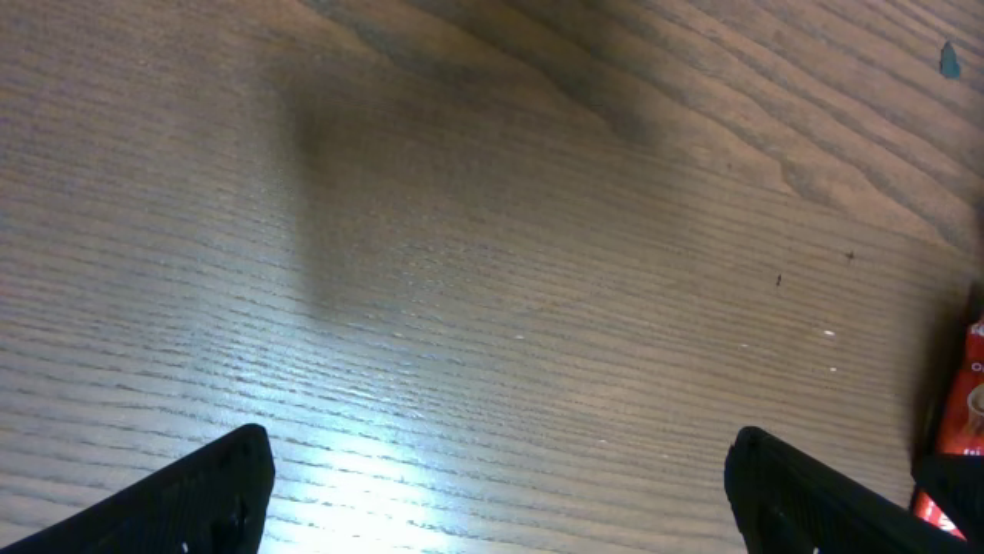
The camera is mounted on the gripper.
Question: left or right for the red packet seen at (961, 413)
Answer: right

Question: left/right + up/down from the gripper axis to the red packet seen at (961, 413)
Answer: right 22.4 cm and down 9.1 cm

